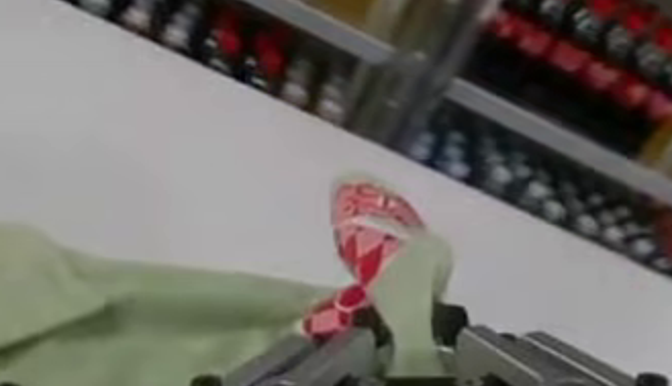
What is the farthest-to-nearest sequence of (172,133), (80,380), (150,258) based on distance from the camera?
1. (172,133)
2. (150,258)
3. (80,380)

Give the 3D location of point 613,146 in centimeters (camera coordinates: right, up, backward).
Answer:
(52.4, 8.9, -124.0)

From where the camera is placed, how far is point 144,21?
1.112m

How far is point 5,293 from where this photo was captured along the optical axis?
1.057ft

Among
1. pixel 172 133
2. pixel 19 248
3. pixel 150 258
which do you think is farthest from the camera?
pixel 172 133

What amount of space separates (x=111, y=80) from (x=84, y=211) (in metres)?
0.153

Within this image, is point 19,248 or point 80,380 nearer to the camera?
point 80,380

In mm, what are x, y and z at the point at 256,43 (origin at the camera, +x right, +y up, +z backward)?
(-137, 260, -1166)

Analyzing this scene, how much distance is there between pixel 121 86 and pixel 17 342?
252 millimetres

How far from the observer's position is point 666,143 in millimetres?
1233

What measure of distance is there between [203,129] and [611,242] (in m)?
1.039

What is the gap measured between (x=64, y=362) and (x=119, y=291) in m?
0.049

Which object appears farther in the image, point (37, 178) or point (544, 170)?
point (544, 170)

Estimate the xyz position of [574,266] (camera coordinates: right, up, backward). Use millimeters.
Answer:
(227, -69, -634)

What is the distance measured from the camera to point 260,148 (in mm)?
535

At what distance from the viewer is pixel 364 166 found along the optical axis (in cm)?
58.9

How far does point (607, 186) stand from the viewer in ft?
4.919

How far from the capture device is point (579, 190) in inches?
56.75

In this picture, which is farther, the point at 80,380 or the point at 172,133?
the point at 172,133

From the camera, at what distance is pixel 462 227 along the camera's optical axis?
23.12 inches

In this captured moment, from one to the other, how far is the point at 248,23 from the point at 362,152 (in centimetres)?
69.0

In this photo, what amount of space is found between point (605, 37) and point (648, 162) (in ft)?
0.901

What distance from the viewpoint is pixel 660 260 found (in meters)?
1.334
